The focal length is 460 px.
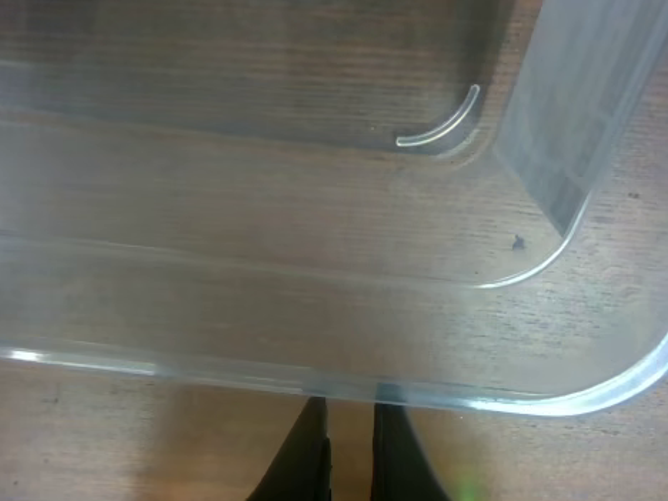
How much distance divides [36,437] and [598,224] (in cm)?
30.6

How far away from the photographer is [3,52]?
0.15 metres

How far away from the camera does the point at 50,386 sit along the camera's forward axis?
0.24 metres

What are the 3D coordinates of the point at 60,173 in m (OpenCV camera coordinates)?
(-0.102, -0.029, 0.172)

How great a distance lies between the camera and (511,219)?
17.5cm

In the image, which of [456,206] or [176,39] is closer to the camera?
[176,39]

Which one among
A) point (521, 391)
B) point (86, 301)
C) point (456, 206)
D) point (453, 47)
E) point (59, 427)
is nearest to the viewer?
point (453, 47)

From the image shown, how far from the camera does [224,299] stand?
199mm

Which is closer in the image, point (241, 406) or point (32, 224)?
point (32, 224)

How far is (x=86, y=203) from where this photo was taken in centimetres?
17.8

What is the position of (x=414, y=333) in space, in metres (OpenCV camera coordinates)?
(0.036, 0.037, 0.206)

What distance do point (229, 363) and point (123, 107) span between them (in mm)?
122

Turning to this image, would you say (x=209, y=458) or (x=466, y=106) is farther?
(x=209, y=458)

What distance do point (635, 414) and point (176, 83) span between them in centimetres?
25.9

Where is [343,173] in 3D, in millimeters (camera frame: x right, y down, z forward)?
(3, -28, 168)

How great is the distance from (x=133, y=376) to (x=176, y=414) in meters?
0.03

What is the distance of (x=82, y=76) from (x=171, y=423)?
0.18 m

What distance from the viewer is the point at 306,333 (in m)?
0.21

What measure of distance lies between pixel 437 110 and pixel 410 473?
12.3 cm

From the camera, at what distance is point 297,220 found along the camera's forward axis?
179 mm

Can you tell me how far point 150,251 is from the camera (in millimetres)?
188

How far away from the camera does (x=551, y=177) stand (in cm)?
16.6

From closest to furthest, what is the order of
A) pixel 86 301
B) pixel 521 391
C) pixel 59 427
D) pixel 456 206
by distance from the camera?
pixel 456 206 < pixel 86 301 < pixel 521 391 < pixel 59 427
